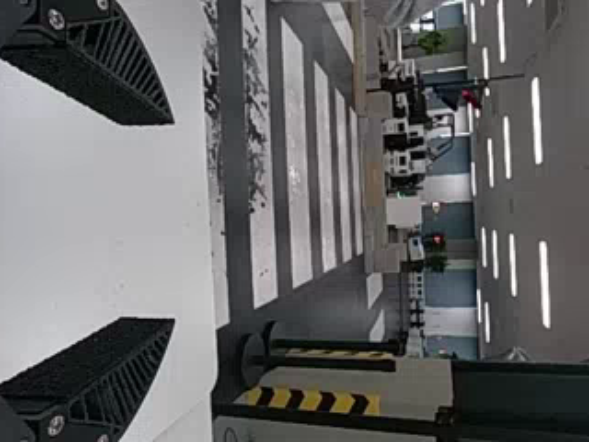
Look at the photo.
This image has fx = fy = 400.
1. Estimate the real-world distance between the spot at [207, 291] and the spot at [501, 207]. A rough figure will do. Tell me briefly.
approx 9.4m
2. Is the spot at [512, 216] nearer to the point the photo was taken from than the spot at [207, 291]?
no
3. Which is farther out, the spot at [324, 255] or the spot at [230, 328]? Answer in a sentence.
That's the spot at [324, 255].
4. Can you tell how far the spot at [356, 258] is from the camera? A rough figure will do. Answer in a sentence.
I'd say 5.8m.
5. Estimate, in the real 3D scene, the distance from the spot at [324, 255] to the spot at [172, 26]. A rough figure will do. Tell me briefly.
About 3.7m apart.
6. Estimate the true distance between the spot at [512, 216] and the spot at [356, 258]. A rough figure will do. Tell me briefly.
4.0m or so.
